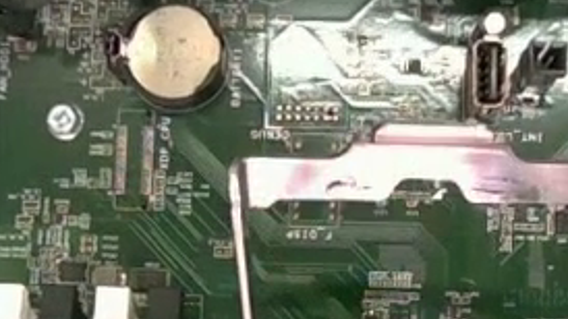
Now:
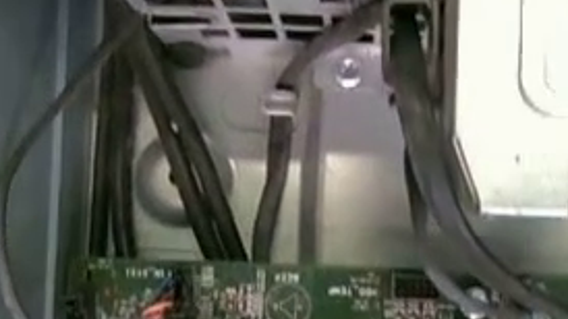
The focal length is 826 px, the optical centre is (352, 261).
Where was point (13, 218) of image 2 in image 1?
out of view
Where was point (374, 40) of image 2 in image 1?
out of view
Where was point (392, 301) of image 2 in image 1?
out of view
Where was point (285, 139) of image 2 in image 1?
out of view
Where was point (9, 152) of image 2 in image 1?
out of view
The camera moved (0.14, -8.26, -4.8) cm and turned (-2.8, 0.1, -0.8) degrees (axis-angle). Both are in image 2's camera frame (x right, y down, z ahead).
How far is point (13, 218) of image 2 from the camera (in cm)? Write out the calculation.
Match in image 1: out of view, so can't triangulate
Depth by eye ~ 19.2 cm
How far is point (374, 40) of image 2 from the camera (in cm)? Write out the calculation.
Match in image 1: out of view, so can't triangulate
Depth by eye ~ 22.6 cm
